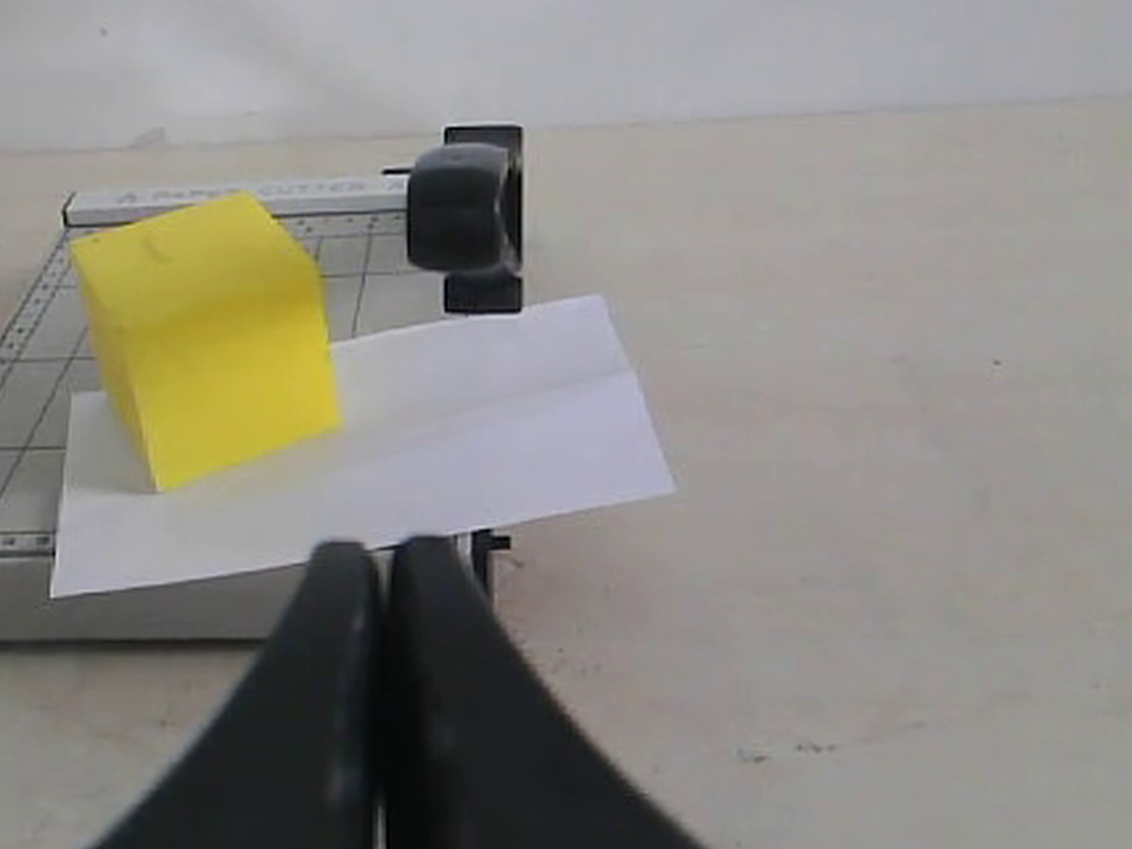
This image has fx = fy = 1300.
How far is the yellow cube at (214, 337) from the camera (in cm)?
41.0
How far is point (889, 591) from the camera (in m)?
0.382
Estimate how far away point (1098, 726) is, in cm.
33.6
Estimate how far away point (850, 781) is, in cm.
32.9
